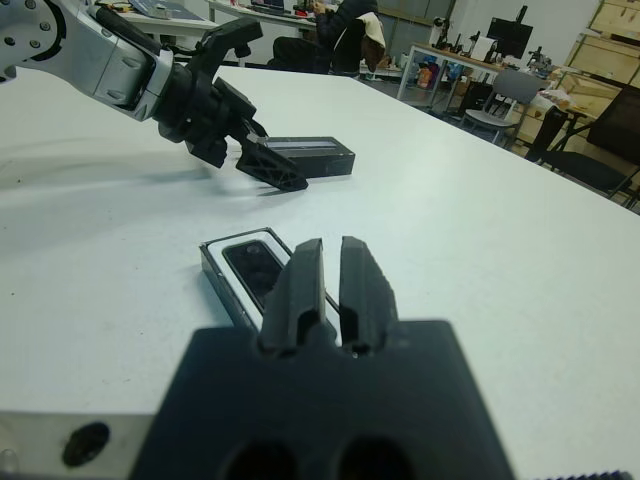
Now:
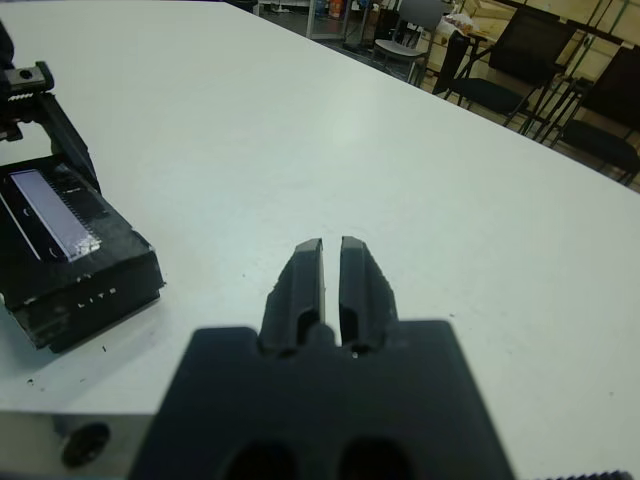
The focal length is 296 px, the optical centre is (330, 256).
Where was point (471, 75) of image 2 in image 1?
[566, 148]
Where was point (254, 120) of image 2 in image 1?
[401, 196]
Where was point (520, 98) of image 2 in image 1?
[622, 177]
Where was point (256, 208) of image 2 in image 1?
[426, 290]
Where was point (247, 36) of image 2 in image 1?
[376, 112]
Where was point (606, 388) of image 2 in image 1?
out of view
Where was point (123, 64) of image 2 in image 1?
[286, 134]
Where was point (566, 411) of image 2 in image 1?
out of view
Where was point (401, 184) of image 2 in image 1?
[559, 279]
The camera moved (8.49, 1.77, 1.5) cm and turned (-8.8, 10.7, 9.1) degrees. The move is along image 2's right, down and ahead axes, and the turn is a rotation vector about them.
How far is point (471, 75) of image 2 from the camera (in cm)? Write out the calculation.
Same point in image 1: (566, 148)
Lens distortion: small
With the camera's turn undone = (566, 148) rotated by (8.8, -10.7, -9.1) degrees = (478, 78)
Shift in x = 478 - 471 = 7 px, too small to triangulate
Depth ≈ 267.1 cm
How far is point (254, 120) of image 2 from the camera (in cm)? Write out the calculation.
Same point in image 1: (401, 196)
Lens distortion: small
With the camera's turn undone = (401, 196) rotated by (8.8, -10.7, -9.1) degrees = (332, 142)
Shift in x = 332 - 254 = 78 px
Pixels from centre = 332 - 330 = 2 px
Depth = (focal length × move right - pixels from centre × move ahead) / shift = (296 × 8.49 - 2 × 1.5) / 78 = (2513.04 - 3) / 78 = 2510.04 / 78 = 32.2 cm
